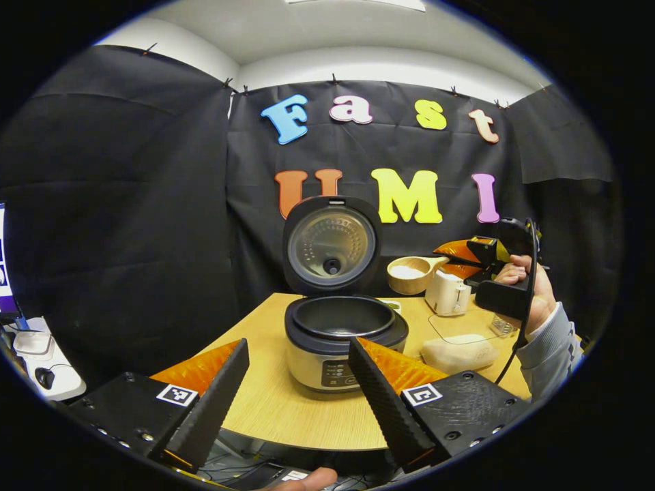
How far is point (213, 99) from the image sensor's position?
80.6cm

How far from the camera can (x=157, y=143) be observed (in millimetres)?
591

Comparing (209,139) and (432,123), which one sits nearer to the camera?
(209,139)

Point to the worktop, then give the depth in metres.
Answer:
(273, 402), 0.290 metres

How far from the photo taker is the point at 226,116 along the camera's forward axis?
0.921 metres

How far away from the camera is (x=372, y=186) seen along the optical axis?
1000mm

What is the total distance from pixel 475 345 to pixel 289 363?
0.451 m

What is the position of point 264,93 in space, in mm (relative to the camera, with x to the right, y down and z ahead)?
(-353, -1058, 973)

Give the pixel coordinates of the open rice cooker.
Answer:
[340,334]

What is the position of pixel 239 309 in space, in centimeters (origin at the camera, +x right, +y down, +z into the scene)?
(-45.8, 38.6, 103.8)

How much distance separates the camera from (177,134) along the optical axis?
2.192ft

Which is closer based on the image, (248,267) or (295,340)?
(295,340)

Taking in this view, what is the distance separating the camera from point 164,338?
2.057 feet

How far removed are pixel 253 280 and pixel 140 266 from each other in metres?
0.569

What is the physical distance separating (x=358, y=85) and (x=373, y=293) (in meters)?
1.339

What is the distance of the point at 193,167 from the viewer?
78.2 cm

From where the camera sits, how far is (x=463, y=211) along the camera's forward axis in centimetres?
95.6

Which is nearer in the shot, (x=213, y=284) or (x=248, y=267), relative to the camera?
(x=213, y=284)

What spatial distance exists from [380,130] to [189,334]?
1464 mm
